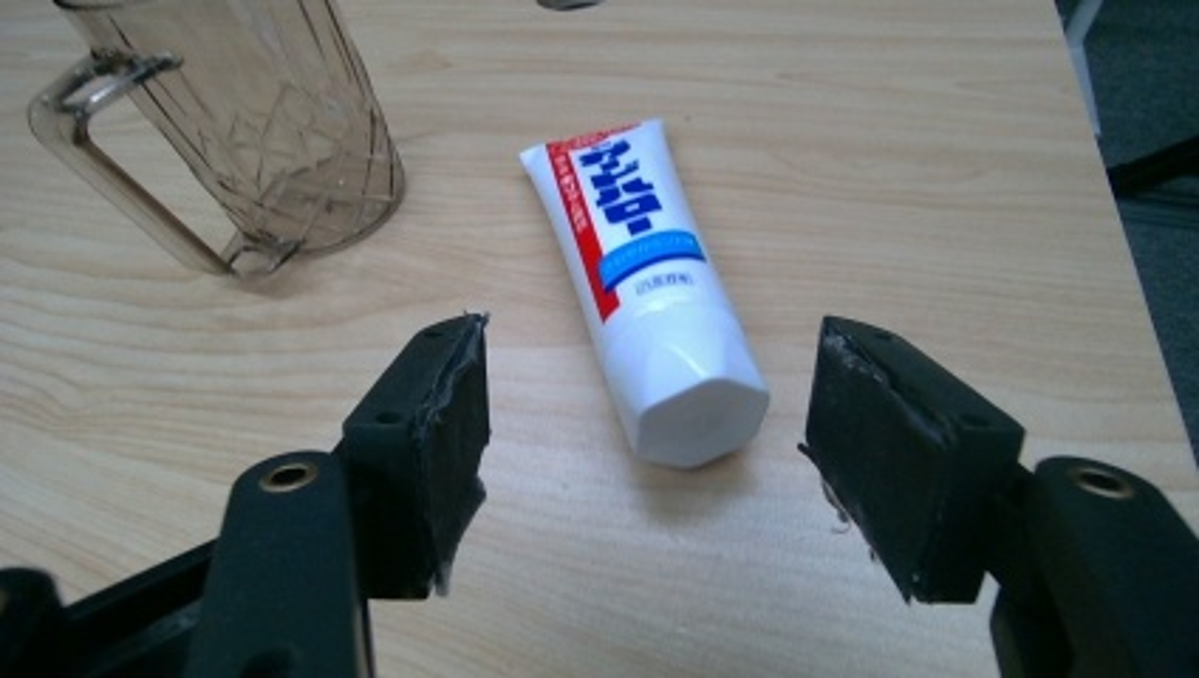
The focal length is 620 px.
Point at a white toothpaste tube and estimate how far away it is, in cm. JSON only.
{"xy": [688, 391], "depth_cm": 14.2}
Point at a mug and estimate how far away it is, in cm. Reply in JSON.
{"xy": [238, 72], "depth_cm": 18.5}
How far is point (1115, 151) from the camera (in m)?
1.132
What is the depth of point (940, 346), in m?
0.184
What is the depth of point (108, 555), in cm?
17.6
